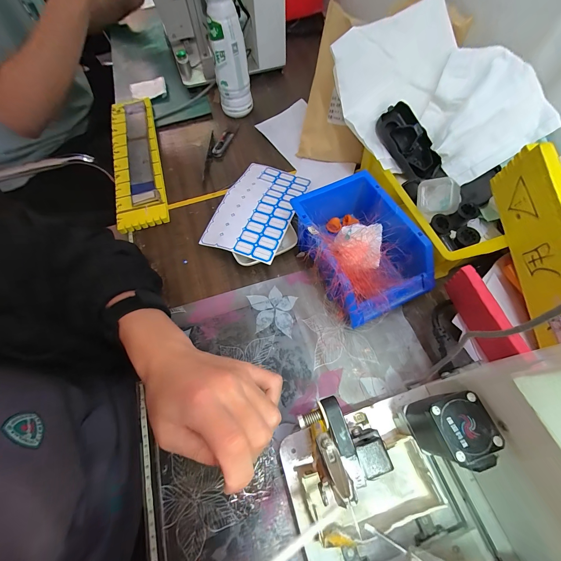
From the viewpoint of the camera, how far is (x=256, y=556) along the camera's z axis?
249 millimetres

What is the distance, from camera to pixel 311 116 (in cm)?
47.4

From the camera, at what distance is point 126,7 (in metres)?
0.797

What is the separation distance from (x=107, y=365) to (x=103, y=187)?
52.7cm

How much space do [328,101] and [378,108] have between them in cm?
9.8

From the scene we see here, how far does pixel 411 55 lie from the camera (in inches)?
14.76

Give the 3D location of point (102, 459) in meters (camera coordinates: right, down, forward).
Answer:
(-0.245, 0.246, 0.361)

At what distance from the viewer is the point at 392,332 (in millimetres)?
343

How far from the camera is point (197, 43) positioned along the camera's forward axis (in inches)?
26.76

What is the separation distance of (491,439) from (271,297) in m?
0.262

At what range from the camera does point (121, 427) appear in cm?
39.2

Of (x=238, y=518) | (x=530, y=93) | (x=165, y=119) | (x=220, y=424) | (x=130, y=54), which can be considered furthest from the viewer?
(x=130, y=54)

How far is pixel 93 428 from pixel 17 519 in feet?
0.501

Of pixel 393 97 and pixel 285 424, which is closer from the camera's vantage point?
pixel 285 424

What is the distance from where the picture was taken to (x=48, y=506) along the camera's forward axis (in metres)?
0.246

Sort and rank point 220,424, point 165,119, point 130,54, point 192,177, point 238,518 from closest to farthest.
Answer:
point 220,424
point 238,518
point 192,177
point 165,119
point 130,54

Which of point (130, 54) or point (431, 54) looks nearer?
point (431, 54)

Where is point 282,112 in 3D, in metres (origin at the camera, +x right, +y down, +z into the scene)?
(0.004, -0.363, 0.567)

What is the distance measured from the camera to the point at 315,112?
1.532ft

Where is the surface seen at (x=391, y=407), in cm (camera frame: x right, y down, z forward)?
(12.1, 13.7, 28.5)

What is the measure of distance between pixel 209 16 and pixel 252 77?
0.580ft

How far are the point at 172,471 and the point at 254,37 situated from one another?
2.808 feet

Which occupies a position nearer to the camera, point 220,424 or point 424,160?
point 220,424
